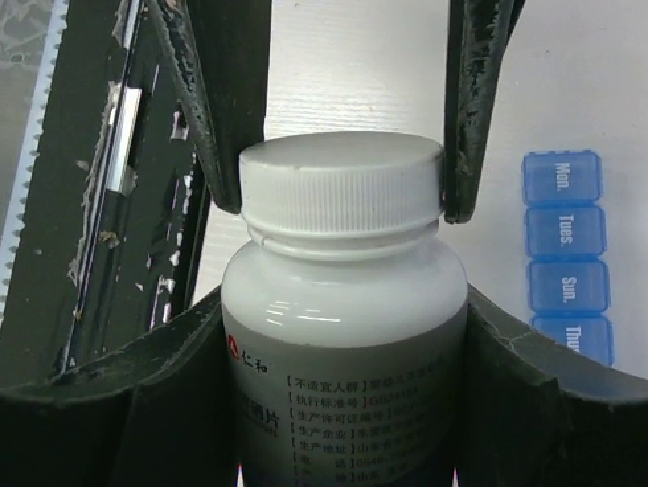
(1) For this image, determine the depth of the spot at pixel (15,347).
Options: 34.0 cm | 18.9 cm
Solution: 34.0 cm
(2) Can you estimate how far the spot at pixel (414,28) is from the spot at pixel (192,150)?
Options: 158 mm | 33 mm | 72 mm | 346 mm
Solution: 158 mm
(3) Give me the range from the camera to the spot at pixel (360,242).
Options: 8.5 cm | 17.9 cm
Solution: 8.5 cm
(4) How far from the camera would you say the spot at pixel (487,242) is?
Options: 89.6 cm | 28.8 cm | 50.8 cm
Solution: 28.8 cm
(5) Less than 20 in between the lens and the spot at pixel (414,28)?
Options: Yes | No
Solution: Yes
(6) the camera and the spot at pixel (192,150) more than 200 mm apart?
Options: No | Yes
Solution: Yes
